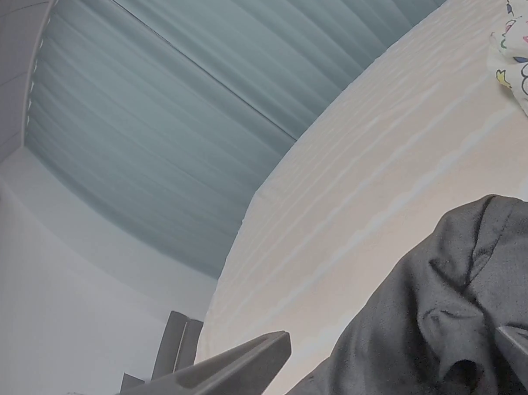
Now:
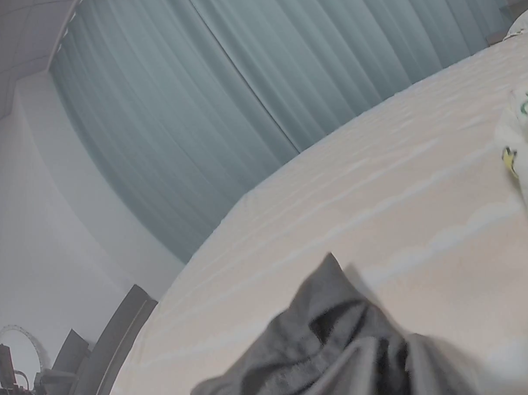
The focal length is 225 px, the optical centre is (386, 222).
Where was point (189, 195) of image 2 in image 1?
[200, 211]
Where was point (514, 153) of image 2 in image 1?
[503, 71]
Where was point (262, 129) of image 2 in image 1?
[254, 128]
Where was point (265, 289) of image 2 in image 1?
[334, 230]
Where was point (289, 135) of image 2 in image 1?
[282, 126]
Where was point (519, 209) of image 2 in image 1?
[515, 109]
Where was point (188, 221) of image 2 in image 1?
[206, 236]
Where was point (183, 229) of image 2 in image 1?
[203, 245]
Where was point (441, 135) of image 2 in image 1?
[440, 80]
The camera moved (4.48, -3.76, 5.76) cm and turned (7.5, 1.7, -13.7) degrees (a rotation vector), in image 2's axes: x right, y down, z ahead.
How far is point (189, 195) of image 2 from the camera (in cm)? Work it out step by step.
Match in image 1: (200, 211)
Lens distortion: too large to triangulate
Depth ≈ 137.2 cm
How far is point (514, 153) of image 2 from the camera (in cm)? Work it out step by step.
Match in image 1: (503, 71)
Lens distortion: too large to triangulate
Depth ≈ 9.5 cm
